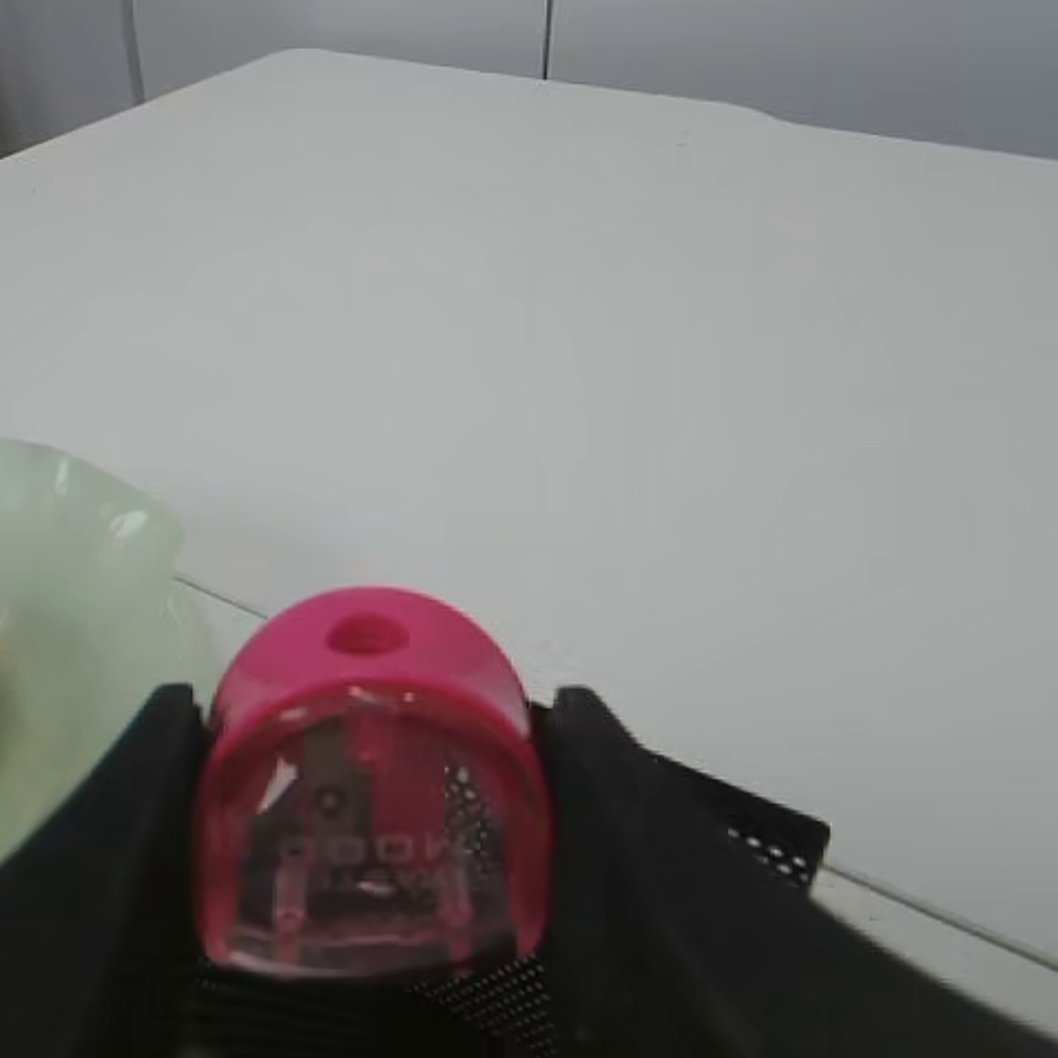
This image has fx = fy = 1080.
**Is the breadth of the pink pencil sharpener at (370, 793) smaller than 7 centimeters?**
Yep.

